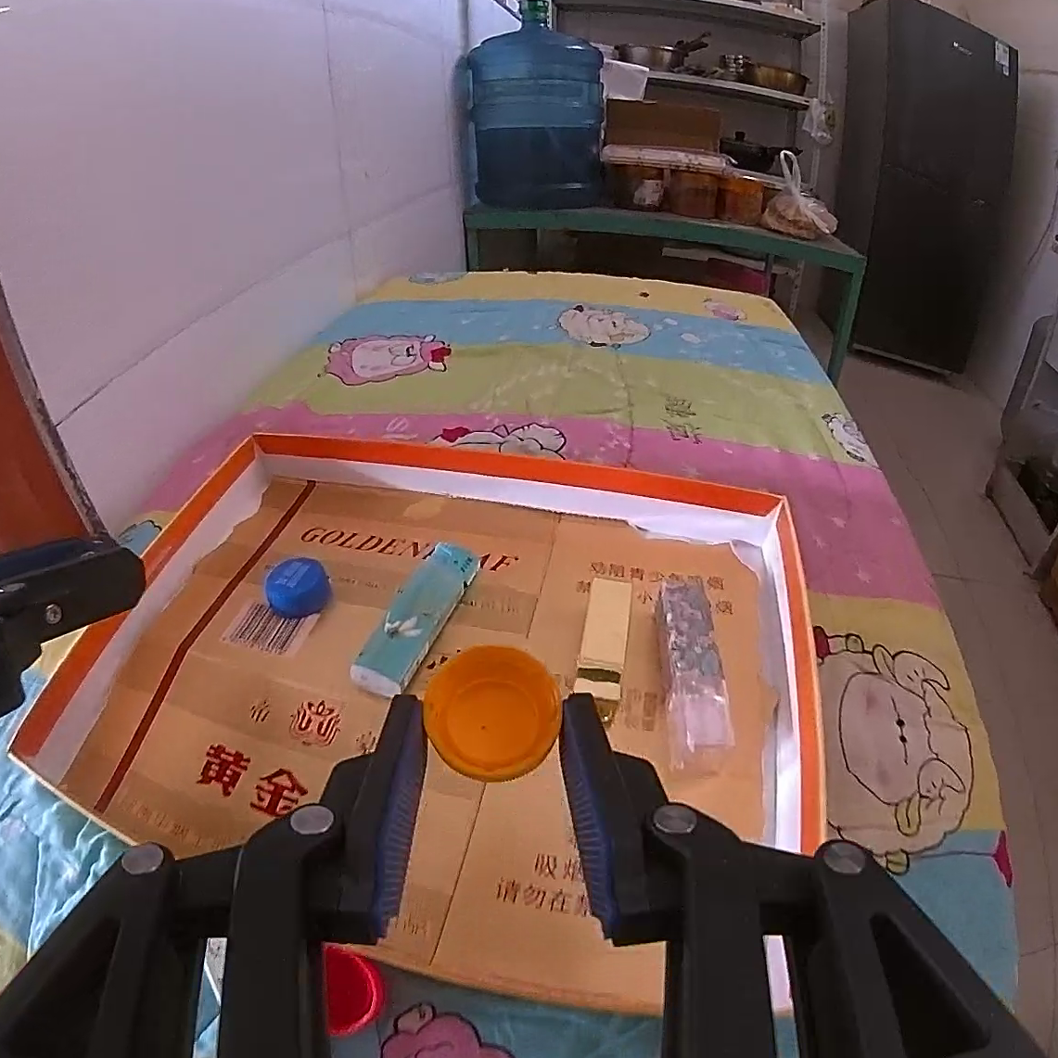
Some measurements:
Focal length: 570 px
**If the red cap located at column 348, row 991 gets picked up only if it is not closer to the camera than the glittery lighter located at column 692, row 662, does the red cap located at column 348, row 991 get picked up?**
No

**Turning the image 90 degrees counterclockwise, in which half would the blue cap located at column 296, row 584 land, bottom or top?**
Bottom

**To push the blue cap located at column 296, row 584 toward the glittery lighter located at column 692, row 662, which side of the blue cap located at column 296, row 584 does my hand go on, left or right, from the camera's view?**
Left

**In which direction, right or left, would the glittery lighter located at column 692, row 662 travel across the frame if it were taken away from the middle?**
Right

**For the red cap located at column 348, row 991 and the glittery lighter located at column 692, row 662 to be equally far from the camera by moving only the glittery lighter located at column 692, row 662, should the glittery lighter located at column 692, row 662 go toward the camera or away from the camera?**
Toward the camera

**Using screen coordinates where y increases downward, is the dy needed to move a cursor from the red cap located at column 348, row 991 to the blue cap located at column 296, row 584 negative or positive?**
Negative

